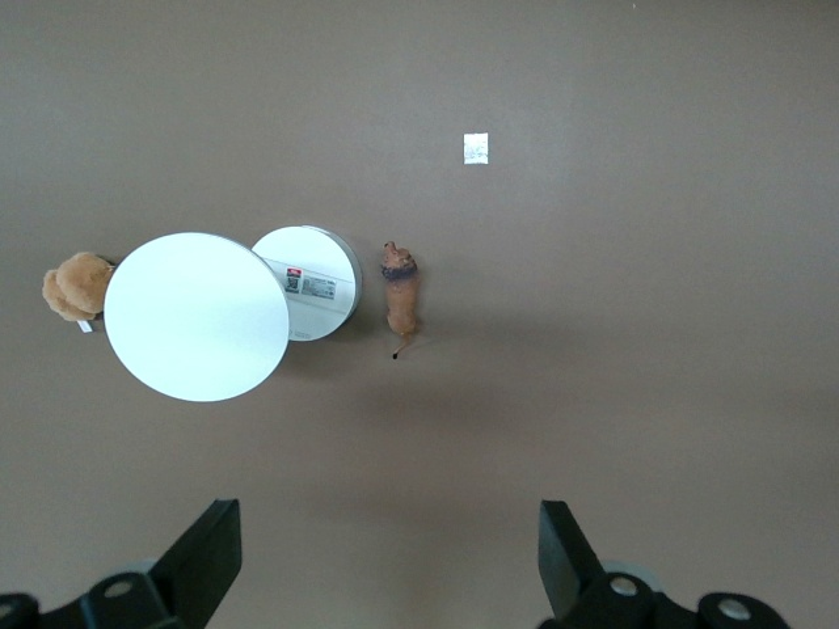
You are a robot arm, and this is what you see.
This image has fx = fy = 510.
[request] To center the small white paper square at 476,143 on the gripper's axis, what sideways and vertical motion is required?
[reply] right: 6.2 cm / up: 20.8 cm
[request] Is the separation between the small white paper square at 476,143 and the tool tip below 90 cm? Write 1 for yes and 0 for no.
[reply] 1
